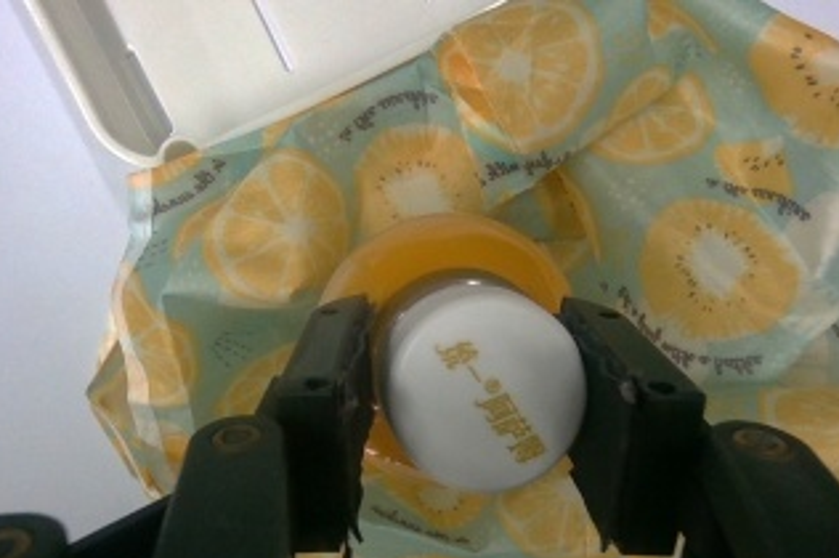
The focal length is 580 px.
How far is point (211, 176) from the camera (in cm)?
18.7
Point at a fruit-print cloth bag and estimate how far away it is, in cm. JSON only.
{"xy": [673, 134], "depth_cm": 19.4}
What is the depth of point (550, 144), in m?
0.180
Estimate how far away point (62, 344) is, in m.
0.243
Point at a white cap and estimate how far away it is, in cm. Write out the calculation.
Location: (479, 362)
Endpoints: (483, 282), (483, 490)
Apparent size = 490 - 282 = 208 px
Physical size ≈ 3.2 cm
Distance = focal length × physical size / apparent size = 580 × 3.2 / 208 = 8.9 cm
